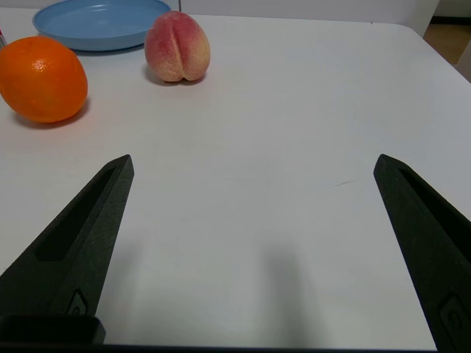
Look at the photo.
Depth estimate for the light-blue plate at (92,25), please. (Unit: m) 0.497 metres
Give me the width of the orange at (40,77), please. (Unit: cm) 7.3 centimetres
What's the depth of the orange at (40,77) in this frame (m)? 0.273 metres
